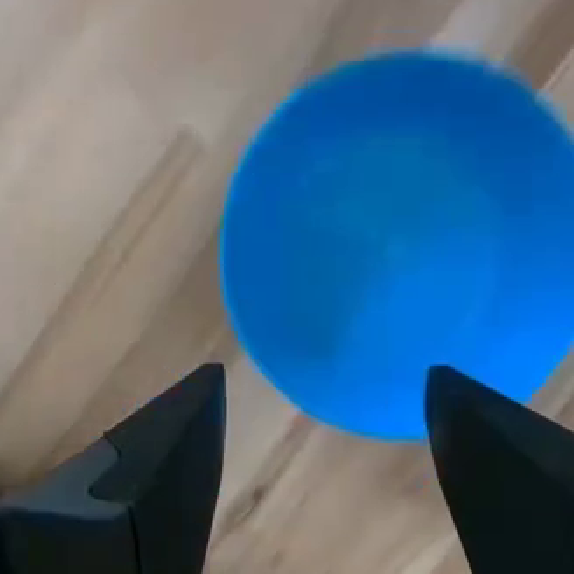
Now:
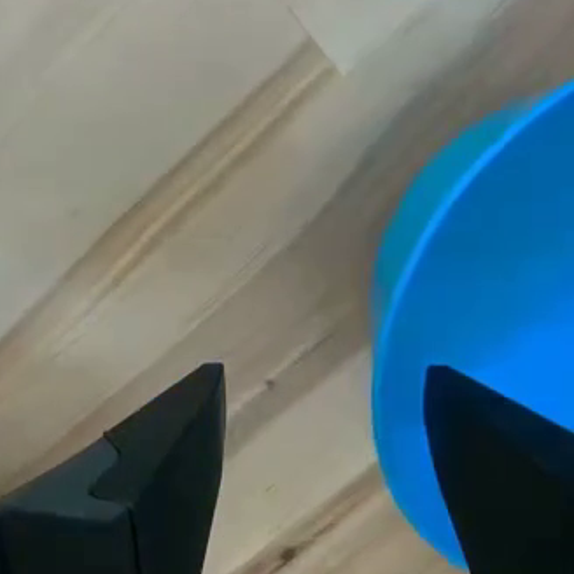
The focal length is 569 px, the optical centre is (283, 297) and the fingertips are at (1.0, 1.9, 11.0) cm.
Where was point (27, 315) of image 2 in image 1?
[46, 327]
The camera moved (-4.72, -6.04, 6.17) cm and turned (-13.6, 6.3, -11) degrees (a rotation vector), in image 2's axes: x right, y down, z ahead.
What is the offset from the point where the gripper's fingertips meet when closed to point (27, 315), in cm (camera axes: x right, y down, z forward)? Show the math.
In image 1: (46, 327)
Lens distortion: small
With the camera's turn undone = (46, 327) rotated by (13.6, -6.3, 11) degrees = (-27, 133)
Disparity in y = 133 - 315 = -182 px
Pixels from centre = 133 - 297 = -164 px
Depth = (focal length · move down - pixels from centre · move ahead) / disparity = (569 · (-6.04) - (-164) · 6.17) / (-182) = (-3436.76 - (-1011.88)) / (-182) = -2424.88 / (-182) = 13.3 cm
Right of the camera = (x - centre x) · depth / focal length = (27 - 283) · 13.3 / 569 = -6.0 cm
Down from the camera = (y - centre y) · depth / focal length = (315 - 297) · 13.3 / 569 = 0.4 cm
From the fingertips = (right, down, depth) - fingertips = (-6.0, 0.4, 13.3) - (1.0, 1.9, 11.0) = (-7.0, -1.5, 2.3) cm
Between the fingers? no
